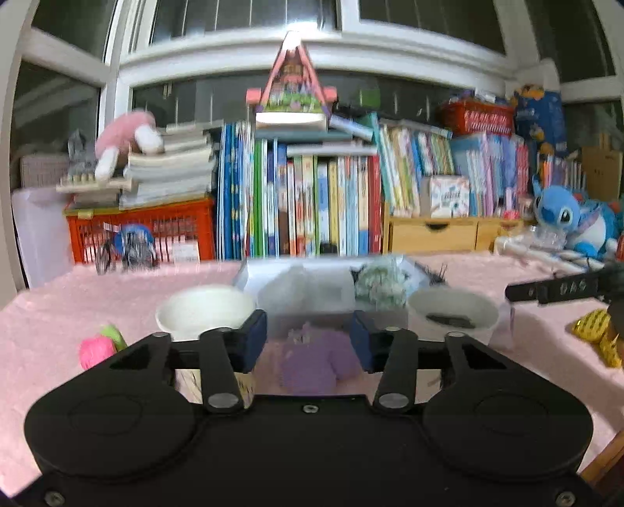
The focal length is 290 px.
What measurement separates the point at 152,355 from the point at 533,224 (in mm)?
887

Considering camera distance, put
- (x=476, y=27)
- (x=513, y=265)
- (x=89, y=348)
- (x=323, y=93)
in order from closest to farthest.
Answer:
(x=89, y=348)
(x=513, y=265)
(x=323, y=93)
(x=476, y=27)

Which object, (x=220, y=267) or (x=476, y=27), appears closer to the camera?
(x=220, y=267)

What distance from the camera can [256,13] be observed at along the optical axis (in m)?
0.729

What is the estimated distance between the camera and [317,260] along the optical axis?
528 mm

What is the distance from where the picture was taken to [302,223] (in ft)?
2.109

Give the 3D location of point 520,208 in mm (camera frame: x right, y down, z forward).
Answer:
(594, -104, 665)

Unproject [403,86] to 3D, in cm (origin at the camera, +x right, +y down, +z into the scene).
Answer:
(30.6, -52.5, 82.5)

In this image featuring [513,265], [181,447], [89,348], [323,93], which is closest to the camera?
[181,447]

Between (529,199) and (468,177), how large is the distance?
215 mm

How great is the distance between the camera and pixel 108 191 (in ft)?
1.634

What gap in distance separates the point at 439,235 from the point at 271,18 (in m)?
0.850

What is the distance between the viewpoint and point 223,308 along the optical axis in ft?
0.728

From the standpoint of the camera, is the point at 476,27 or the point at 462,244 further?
the point at 476,27

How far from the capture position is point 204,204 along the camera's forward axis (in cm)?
53.8

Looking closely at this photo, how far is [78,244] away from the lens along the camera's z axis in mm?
523

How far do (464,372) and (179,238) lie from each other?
0.582 meters

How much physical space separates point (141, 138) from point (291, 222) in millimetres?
376

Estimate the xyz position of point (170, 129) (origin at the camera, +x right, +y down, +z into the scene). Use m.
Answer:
(-0.304, -0.251, 0.545)

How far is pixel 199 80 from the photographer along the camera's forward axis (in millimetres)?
754

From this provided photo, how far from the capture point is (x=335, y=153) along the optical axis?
61.0 centimetres

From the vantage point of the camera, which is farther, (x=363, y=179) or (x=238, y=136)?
(x=363, y=179)

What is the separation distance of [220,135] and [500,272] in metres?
0.639
